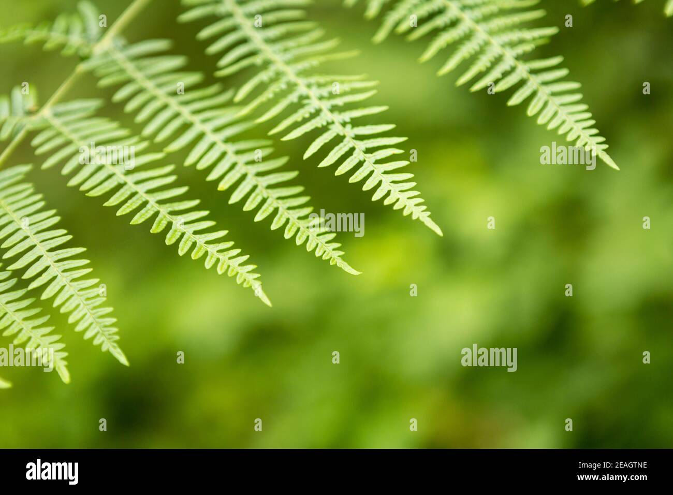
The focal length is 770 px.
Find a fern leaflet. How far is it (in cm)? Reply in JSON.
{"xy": [210, 139], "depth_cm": 26.1}
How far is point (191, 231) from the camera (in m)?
0.256
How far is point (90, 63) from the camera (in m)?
0.278
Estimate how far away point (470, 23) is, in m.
0.262
